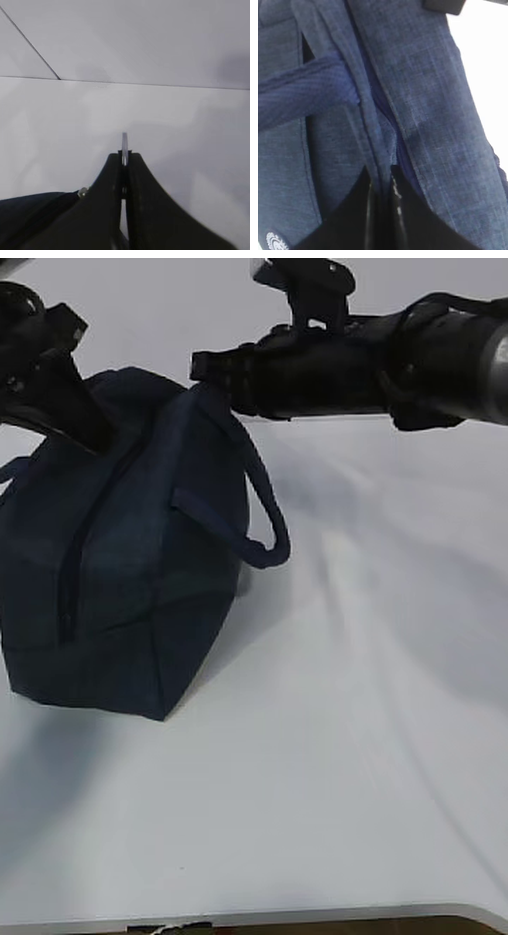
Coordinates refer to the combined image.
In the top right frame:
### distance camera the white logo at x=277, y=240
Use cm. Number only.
15.6

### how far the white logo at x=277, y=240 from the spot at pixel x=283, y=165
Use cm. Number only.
5.0

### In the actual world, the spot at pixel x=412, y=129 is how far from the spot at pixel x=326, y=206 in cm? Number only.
6.0

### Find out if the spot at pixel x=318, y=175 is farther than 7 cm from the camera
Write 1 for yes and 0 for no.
1

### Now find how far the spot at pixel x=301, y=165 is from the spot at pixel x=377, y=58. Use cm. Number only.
6.9

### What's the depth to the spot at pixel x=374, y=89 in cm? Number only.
12.5

